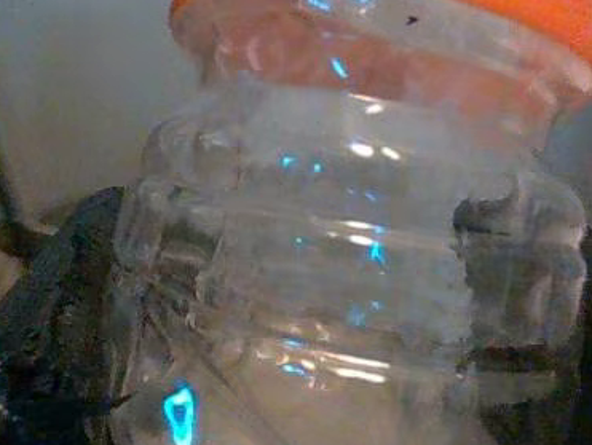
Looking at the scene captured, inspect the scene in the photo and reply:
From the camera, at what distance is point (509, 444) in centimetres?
7.3

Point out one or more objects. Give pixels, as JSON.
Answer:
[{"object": "empty bottle", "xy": [391, 190]}]

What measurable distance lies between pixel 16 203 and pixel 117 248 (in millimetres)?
919

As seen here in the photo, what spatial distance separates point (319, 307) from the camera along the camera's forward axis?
0.07 meters

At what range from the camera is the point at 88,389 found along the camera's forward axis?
6.9 cm

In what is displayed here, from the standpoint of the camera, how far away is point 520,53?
69mm

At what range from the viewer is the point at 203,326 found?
73 millimetres

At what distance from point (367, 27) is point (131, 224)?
3.6 cm

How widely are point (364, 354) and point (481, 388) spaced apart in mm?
12

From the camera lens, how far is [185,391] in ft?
0.24

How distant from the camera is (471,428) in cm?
7.1

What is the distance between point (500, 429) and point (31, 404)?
0.05 metres

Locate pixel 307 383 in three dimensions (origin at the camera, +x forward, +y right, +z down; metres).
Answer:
(0.071, 0.001, 0.017)

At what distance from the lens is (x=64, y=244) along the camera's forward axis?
0.08 meters

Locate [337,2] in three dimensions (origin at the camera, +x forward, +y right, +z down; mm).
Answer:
(67, 4, -23)
